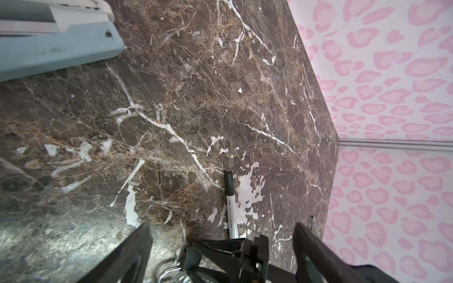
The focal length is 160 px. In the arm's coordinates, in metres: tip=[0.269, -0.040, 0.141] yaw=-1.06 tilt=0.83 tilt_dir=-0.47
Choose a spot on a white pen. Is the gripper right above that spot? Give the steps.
White pen: at (228, 174)
Spot straight below the gripper: (144, 182)
Gap right in the image ≈ 0.133 m
Gap up in the image ≈ -0.010 m (measured in the arm's xy plane; from this camera angle, the point appears above the landing spot)
Image right, in the arm's axes = (cos(yaw), sin(yaw)) = (cos(-1.06), sin(-1.06)) = (0.489, -0.872)
Image up, in the arm's axes = (-sin(yaw), cos(yaw)) = (0.872, 0.489)
Move = gap right · image right + gap up · image up = 0.133 · (0.489, -0.872) + (-0.010) · (0.872, 0.489) = (0.056, -0.121) m
Goal = tip + move = (0.269, -0.040) + (0.056, -0.121) = (0.325, -0.161) m
Distance to move = √(0.056² + (-0.121)²) = 0.133 m
Lined up (within 0.02 m)? 0.133 ≥ 0.02, so no
